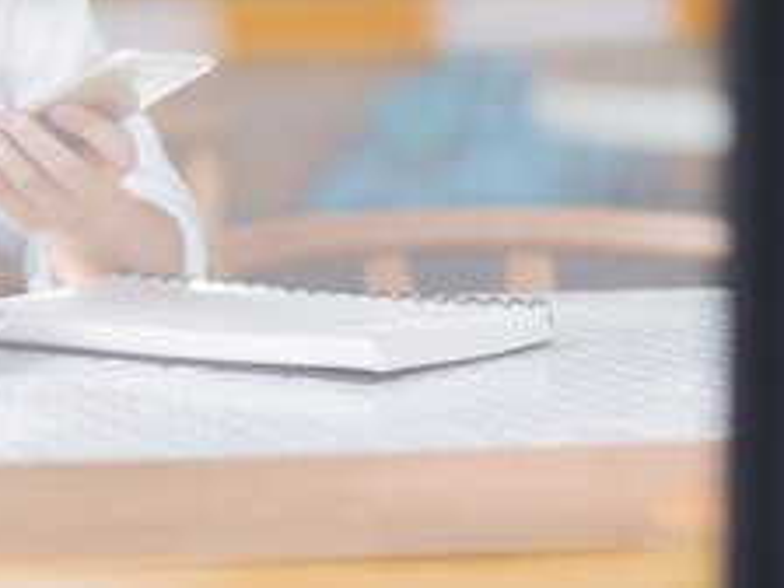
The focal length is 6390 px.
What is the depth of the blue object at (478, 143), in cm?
659.7
